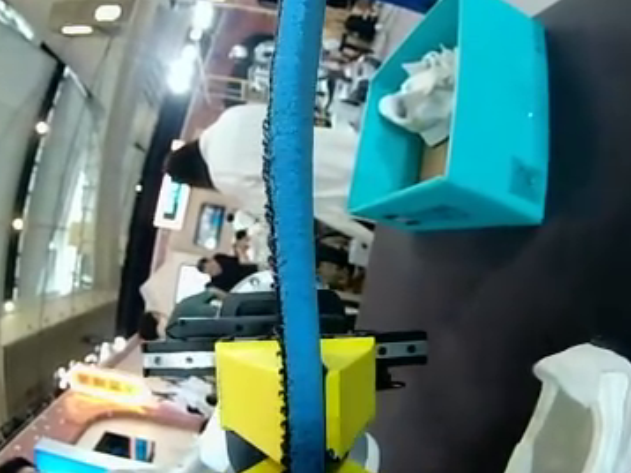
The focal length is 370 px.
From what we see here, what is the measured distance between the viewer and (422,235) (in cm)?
67.7

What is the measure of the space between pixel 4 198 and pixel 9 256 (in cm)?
89.9

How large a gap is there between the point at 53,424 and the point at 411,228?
15.998 feet

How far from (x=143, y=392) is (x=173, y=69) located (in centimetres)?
560.3

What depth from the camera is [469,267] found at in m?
0.504

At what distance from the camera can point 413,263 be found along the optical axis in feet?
2.256

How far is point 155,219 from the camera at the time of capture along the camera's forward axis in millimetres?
7012

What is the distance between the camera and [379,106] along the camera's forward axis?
662mm

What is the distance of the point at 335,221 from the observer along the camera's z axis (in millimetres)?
1546

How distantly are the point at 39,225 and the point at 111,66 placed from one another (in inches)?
119.99

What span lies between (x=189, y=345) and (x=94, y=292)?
7698 millimetres

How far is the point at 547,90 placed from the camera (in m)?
0.384

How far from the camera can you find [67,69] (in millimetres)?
4878

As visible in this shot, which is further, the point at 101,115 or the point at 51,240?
the point at 101,115

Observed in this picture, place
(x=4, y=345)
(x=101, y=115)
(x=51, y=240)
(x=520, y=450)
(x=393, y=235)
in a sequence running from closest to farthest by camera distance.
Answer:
(x=520, y=450)
(x=393, y=235)
(x=4, y=345)
(x=51, y=240)
(x=101, y=115)

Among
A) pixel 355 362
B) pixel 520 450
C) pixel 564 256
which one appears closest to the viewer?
pixel 355 362

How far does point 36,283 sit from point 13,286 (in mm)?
550

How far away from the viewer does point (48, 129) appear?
188.38 inches

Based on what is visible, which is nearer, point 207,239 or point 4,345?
point 4,345

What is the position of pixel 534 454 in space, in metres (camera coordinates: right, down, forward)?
(0.170, 0.154, 0.209)

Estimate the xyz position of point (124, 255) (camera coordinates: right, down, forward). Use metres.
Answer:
(-3.931, 0.235, 6.975)

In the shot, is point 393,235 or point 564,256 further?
point 393,235

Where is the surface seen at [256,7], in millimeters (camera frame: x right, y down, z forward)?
(-944, -3961, 5426)
